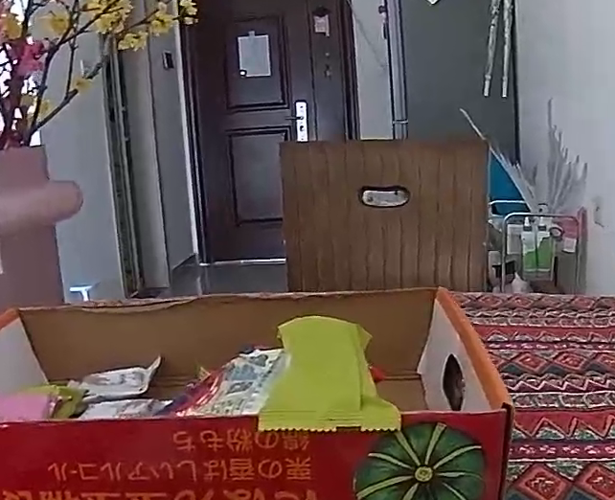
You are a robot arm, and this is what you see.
Q1. Pixel [521, 482] or pixel [102, 84], farther from camera?
A1. pixel [102, 84]

Q2. How far does pixel [244, 119] lie from the point of view of this shot? Round it.
A2. 495 cm

Q3. If I'm looking through this camera, how far away is pixel [187, 90]? Round it.
A3. 488 cm

Q4. What's the length of the vector from pixel [187, 90] to pixel [375, 484]? Round it.
A4. 482 cm

Q5. Calculate the distance from pixel [521, 482] to pixel [77, 381]. Round it.
A5. 33 cm

Q6. Compute the norm of the vector from pixel [102, 84] to pixel [556, 368]. Round it.
A6. 347 cm

Q7. camera to pixel [556, 368] distance pls
Round it.
A7. 55 cm

